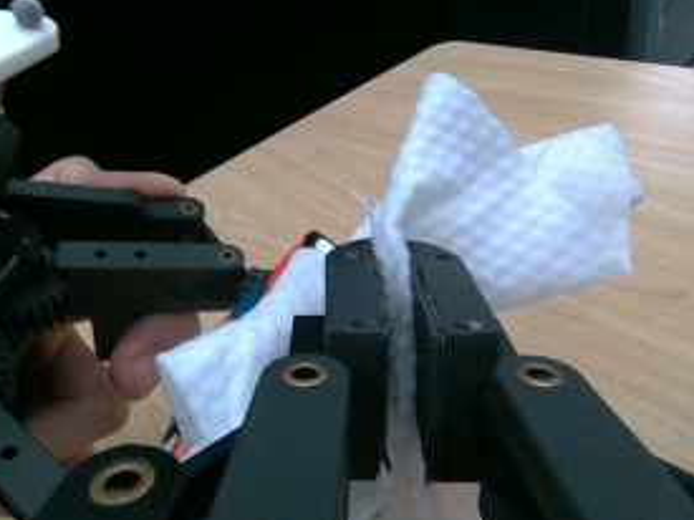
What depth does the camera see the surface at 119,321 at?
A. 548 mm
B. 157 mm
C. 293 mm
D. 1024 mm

B

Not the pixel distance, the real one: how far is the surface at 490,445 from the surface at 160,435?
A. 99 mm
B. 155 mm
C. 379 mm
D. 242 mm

D

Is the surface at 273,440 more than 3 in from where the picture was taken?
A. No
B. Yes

A

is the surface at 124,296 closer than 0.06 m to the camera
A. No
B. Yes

A

